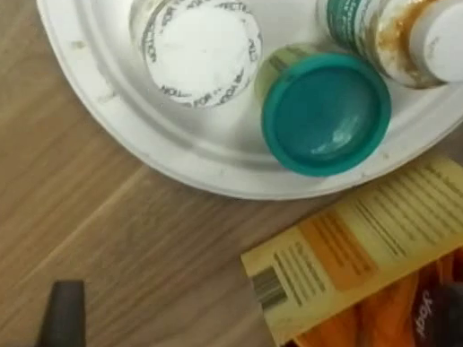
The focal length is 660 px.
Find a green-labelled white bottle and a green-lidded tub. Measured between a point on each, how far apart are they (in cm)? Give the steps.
Green-labelled white bottle: pixel (354, 0), depth ≈ 25.1 cm
Green-lidded tub: pixel (327, 115), depth ≈ 26.5 cm
Difference in the image plane ≈ 4.2 cm
Depth difference = 26.5 - 25.1 = 1.4 cm
Total distance = sqrt(difference in the image plane^2 + depth difference^2) = sqrt(4.2^2 + 1.4^2) = 4.4 cm
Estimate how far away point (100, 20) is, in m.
0.28
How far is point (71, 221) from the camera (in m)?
0.34
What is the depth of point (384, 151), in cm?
30.9
